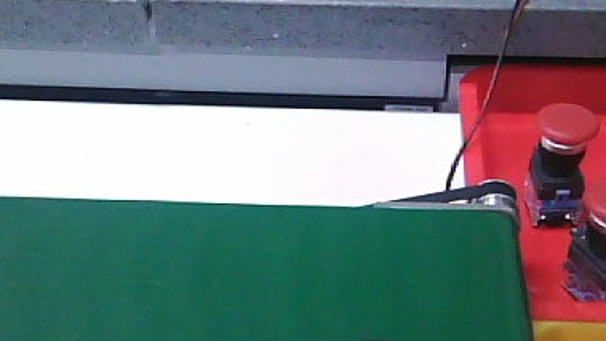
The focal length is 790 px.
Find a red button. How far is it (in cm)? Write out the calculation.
Pixel: (566, 124)
Opposite edges: (538, 124), (598, 124)
Size in the image = 598 - 538 = 60 px
Actual size ≈ 3.5 cm
Distance = focal length * actual size / size in the image = 790 * 3.5 / 60 = 46.1 cm
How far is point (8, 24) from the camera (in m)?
0.585
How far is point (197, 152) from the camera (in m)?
0.583
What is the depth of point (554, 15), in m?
0.548
